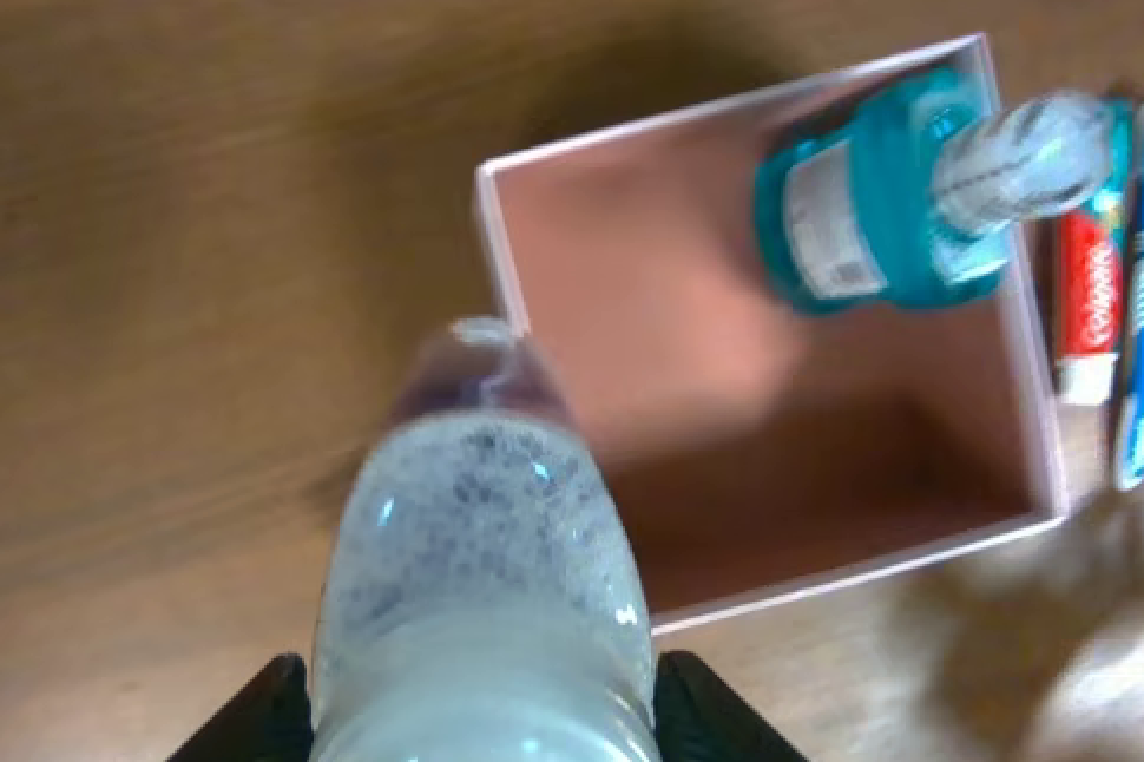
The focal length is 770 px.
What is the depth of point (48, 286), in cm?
37.5
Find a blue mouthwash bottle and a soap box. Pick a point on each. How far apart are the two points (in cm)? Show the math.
Blue mouthwash bottle: pixel (892, 199), depth ≈ 25.2 cm
Soap box: pixel (829, 454), depth ≈ 38.8 cm
Difference in the image plane ≈ 9.7 cm
Depth difference = 38.8 − 25.2 = 13.6 cm
Distance = √(difference in the image plane² + depth difference²) = √(9.7² + 13.6²) = 16.7 cm
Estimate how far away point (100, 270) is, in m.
0.374
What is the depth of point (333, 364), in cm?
38.2
